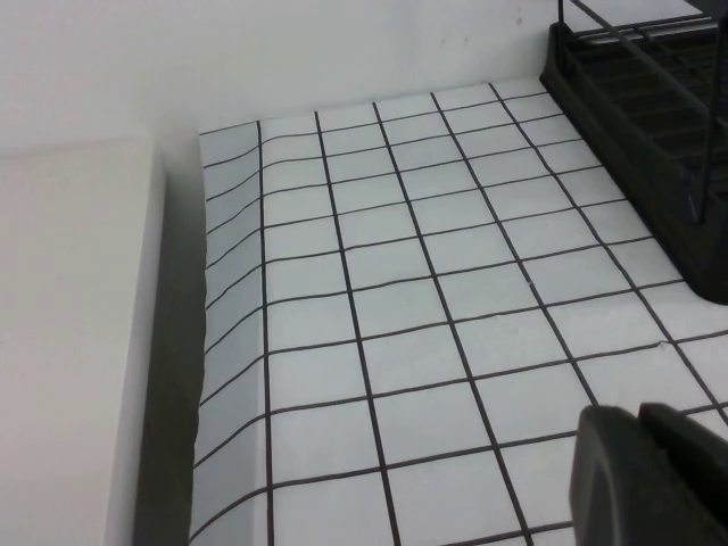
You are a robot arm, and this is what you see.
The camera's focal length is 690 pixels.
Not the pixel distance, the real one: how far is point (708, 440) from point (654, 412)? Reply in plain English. The Euclidean distance from point (708, 440) to point (654, 412) measures 0.5in.
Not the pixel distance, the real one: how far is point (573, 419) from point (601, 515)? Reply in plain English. The Euclidean distance from point (573, 419) to point (601, 515) measures 12.1in.
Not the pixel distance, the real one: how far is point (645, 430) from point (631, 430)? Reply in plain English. The Euclidean distance from point (645, 430) to point (631, 430) measures 0.1in.
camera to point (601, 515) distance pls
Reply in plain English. The estimated depth of point (601, 515) from the camera is 4.0in.
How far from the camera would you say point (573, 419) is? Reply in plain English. Along the camera's viewing axis, point (573, 419) is 15.5in out.
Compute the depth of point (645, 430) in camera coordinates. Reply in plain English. Point (645, 430) is at a depth of 4.0in.
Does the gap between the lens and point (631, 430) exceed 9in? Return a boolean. false
